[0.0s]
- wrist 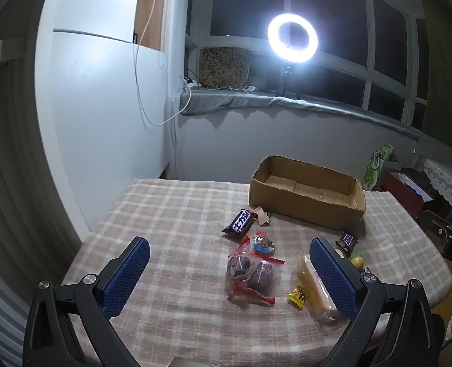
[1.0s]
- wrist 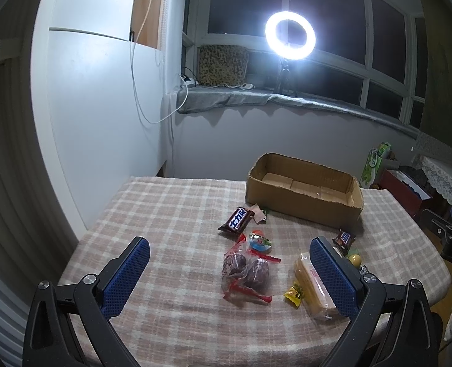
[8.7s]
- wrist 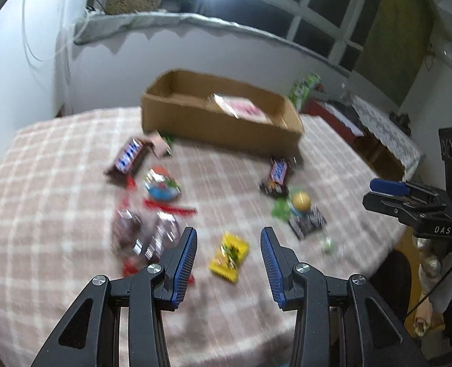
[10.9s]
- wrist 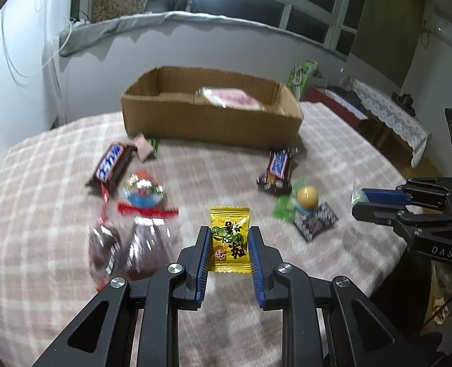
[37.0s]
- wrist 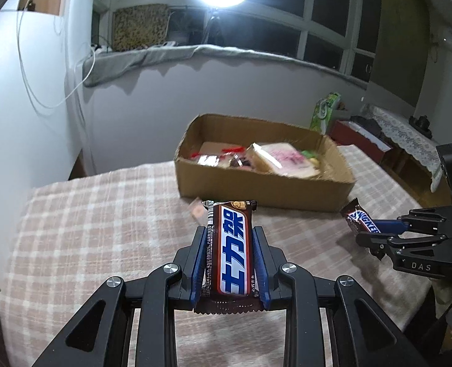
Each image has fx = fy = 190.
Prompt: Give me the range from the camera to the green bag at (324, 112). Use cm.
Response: 84 cm

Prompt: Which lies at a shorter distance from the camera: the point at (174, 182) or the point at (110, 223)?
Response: The point at (110, 223)

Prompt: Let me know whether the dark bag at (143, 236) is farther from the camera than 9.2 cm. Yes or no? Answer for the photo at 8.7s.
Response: Yes

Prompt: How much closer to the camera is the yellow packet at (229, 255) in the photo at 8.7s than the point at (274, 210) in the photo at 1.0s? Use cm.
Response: 22 cm

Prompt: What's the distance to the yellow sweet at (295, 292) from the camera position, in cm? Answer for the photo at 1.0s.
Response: 22 cm

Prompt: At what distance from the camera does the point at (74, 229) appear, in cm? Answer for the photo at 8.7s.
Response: 15 cm

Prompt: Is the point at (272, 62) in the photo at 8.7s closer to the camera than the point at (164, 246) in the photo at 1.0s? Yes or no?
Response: No

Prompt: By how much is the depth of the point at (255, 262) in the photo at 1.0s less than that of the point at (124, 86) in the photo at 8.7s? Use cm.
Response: 36 cm

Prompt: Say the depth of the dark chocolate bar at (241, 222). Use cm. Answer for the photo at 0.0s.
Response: 35 cm

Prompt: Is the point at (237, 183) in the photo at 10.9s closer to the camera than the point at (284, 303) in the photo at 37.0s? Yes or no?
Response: No

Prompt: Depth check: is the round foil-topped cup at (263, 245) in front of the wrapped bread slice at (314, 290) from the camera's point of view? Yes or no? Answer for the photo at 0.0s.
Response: No

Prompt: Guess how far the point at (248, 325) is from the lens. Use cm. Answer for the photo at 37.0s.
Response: 14 cm

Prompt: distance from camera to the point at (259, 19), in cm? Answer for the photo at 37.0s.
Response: 108 cm

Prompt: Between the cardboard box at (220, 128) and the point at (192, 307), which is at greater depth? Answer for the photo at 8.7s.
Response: The cardboard box at (220, 128)

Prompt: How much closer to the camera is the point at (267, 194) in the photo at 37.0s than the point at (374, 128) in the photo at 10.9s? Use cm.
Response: 83 cm

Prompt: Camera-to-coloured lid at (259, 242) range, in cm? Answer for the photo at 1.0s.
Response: 30 cm

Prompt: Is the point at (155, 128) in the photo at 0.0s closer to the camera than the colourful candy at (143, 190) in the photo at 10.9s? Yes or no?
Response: No

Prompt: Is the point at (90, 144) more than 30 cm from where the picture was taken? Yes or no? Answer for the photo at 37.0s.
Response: Yes

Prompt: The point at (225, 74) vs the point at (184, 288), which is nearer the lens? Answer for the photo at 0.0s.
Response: The point at (184, 288)

